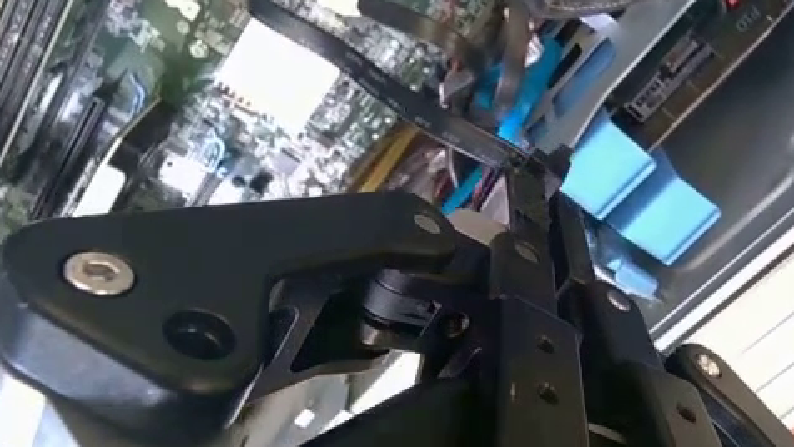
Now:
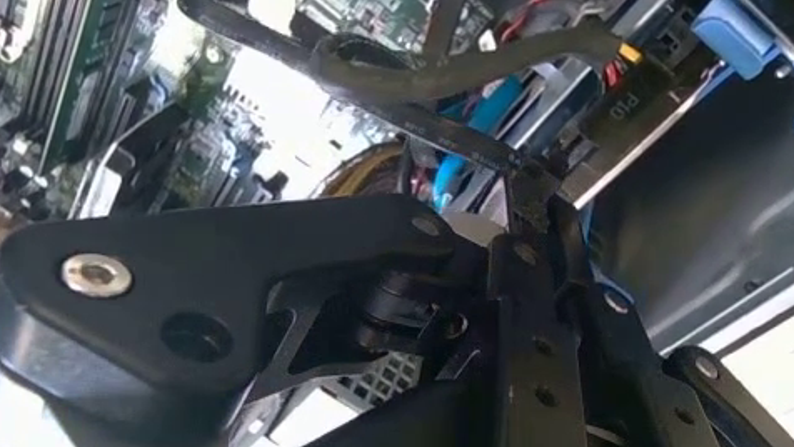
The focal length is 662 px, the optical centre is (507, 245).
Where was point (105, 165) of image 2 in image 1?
[108, 162]
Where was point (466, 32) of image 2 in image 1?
[467, 13]
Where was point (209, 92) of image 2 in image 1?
[190, 90]
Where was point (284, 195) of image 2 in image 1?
[270, 194]
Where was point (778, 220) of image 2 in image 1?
out of view
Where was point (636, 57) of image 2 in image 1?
out of view
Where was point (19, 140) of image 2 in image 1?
out of view
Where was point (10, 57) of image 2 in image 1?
out of view
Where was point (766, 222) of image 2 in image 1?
out of view
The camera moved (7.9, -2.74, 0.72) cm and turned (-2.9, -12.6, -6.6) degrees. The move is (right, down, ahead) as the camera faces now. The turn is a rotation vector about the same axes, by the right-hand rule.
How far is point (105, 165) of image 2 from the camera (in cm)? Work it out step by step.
In image 1: (108, 162)
Lens distortion: small
Corrected for the turn = (108, 162) rotated by (2.9, 12.6, 6.6) degrees = (296, 104)
Disparity in x = 296 - 105 = 191 px
Pixels from centre = 296 - 507 = -211 px
Depth = (focal length × move right - pixels from centre × move ahead) / disparity = (662 × 7.9 - (-211) × 0.72) / 191 = (5229.8 - (-151.92)) / 191 = 5381.72 / 191 = 28.2 cm
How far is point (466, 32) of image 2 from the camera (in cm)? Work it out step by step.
In image 1: (467, 13)
Lens distortion: small
Corrected for the turn = (467, 13) rotated by (2.9, 12.6, 6.6) degrees = (644, -24)
Disparity in x = 644 - 466 = 178 px
Pixels from centre = 644 - 507 = 137 px
Depth = (focal length × move right - pixels from centre × move ahead) / disparity = (662 × 7.9 - 137 × 0.72) / 178 = (5229.8 - 98.64) / 178 = 5131.16 / 178 = 28.8 cm
